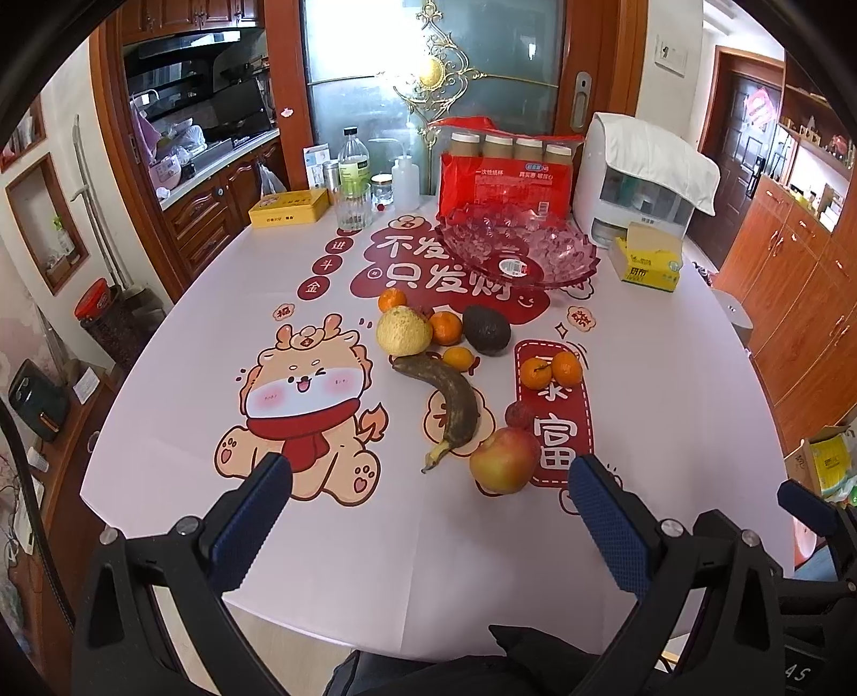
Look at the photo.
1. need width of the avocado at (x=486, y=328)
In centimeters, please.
The avocado at (x=486, y=328): about 6.5 cm.
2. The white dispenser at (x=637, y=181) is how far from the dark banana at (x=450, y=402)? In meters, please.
~0.570 m
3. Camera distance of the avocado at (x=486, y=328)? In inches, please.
About 15.5 in.
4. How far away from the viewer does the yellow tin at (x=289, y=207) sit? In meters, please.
Looks like 0.646 m.
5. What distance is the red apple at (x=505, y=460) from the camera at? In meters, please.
The red apple at (x=505, y=460) sits about 0.280 m away.
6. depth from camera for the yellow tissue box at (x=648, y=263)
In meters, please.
Close to 0.503 m.
